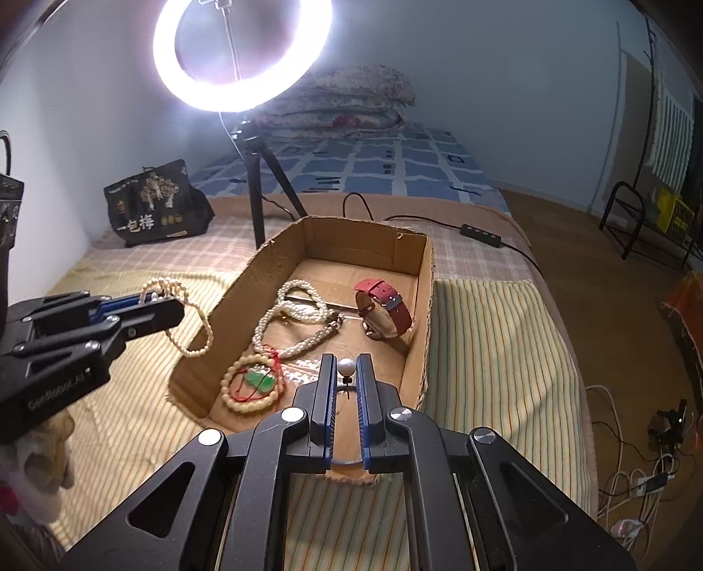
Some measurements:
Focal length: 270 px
**Question:** Depth difference? the point at (292, 139) vs. the pearl earring at pixel (346, 365). Report lengths in inches.
**Answer:** approx. 34.1 in

**Question:** Calculate the distance from the bed at pixel (491, 333) to the pearl earring at pixel (346, 365). Report lengths in inches.
**Answer:** approx. 8.1 in

**Question:** Report the depth value at the point at (445, 311). Report lengths in inches.
**Answer:** approx. 11.3 in

**Question:** What is the distance between the camera and the bed at pixel (491, 333), in inches?
**Answer:** approx. 10.1 in

**Question:** Which one is more in the foreground, the point at (300, 316) or the point at (398, 178)?
**Answer:** the point at (300, 316)

